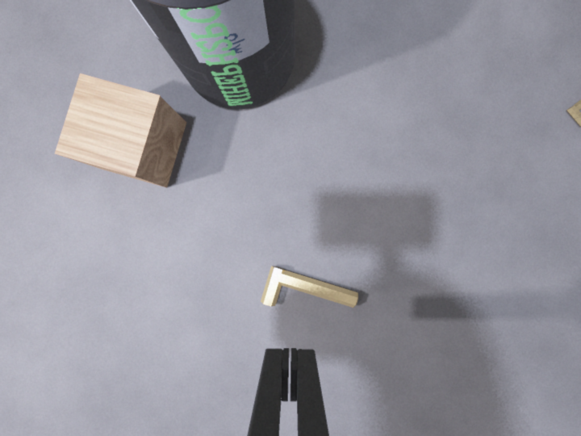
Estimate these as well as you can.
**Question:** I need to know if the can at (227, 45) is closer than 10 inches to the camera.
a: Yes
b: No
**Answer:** a

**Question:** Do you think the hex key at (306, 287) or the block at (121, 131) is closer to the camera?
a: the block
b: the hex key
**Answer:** a

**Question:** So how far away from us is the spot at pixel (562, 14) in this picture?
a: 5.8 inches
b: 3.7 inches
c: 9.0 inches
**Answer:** c

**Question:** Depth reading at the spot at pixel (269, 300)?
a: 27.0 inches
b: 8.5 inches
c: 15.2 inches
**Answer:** b

